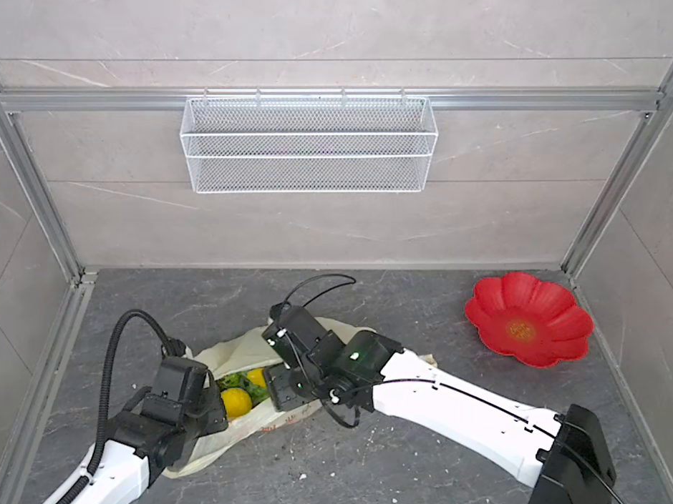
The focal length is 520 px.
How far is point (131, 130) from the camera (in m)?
0.992
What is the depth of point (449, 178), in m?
1.082
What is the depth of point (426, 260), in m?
1.262
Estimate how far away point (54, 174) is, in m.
1.085
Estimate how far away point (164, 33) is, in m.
0.865
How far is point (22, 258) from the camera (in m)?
1.033
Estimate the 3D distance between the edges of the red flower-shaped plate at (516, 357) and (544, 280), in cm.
20.2
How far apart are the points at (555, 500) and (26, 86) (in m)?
1.025
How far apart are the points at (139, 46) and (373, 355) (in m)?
0.675
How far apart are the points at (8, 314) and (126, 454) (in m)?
0.606
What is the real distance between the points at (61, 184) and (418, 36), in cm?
75.6
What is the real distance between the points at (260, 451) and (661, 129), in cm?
95.1
